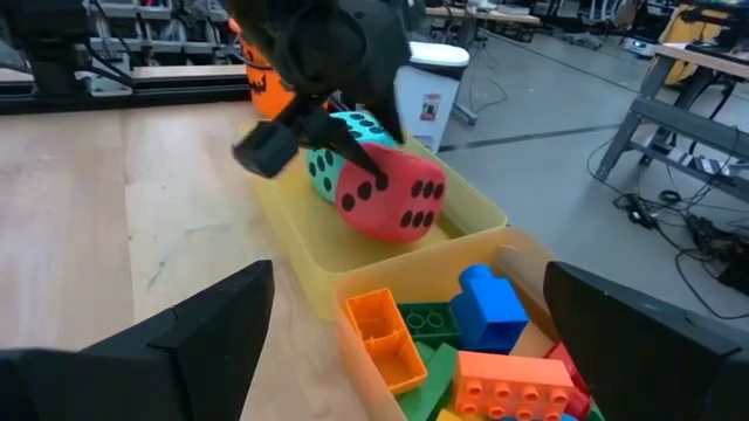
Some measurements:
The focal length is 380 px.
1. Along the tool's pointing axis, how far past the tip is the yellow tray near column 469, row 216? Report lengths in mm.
260 mm
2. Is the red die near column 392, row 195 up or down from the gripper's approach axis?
down
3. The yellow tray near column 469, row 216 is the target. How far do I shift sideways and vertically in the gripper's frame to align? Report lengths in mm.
right by 83 mm; down by 83 mm
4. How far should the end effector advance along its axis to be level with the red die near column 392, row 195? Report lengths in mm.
216 mm
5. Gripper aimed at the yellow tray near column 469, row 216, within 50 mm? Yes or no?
no
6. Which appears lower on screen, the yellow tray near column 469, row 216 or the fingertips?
the fingertips
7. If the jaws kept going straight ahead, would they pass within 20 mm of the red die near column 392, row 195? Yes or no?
no
